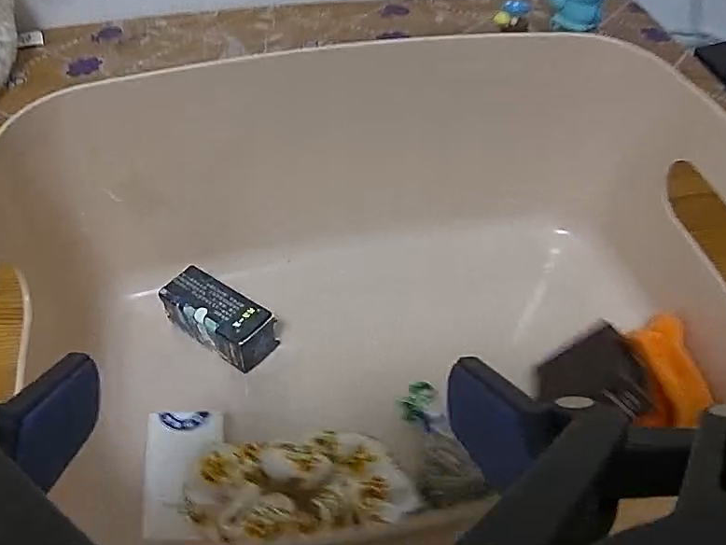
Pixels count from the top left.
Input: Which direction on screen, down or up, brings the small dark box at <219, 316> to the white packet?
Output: down
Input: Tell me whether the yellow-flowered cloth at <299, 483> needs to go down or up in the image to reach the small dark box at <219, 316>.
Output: up
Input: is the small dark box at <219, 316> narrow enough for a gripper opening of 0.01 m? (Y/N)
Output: N
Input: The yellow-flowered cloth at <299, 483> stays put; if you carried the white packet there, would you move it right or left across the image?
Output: right
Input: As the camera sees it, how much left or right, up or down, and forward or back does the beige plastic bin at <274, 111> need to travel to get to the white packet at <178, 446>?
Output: left 0.039 m, down 0.138 m and back 0.040 m
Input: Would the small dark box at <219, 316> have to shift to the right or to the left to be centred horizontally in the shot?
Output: right
